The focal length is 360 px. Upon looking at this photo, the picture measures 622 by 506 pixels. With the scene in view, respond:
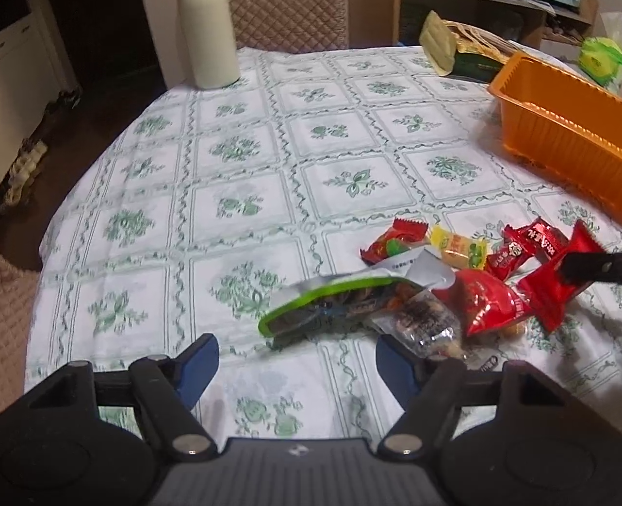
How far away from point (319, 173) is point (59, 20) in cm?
309.4

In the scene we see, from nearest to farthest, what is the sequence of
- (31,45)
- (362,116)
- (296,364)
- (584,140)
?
1. (296,364)
2. (584,140)
3. (362,116)
4. (31,45)

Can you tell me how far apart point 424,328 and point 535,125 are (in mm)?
247

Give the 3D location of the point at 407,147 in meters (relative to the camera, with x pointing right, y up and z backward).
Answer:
(0.097, 0.105, -0.343)

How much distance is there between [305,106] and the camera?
15.78 inches

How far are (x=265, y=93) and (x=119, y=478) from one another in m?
0.451

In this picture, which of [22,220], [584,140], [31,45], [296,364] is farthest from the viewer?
[31,45]

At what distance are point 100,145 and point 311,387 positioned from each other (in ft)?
6.851

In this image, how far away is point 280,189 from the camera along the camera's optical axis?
1.020ft

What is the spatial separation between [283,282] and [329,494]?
203mm

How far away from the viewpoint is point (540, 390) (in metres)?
0.074

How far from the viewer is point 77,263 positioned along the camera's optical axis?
0.268 meters

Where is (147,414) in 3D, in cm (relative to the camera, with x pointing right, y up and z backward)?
(-3.5, -3.6, -6.8)

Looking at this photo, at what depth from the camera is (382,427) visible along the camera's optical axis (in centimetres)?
18.4

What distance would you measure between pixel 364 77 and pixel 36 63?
2.742 meters

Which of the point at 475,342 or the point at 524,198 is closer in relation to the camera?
the point at 475,342

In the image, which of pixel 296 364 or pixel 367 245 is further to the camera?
pixel 367 245

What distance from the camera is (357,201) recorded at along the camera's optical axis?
11.59 inches

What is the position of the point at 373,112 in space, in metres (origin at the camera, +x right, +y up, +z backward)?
(0.072, 0.160, -0.387)

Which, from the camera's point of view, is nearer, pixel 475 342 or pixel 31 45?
pixel 475 342

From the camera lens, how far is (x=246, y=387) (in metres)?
0.203

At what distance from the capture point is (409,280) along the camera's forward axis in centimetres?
19.0

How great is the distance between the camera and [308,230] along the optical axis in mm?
277
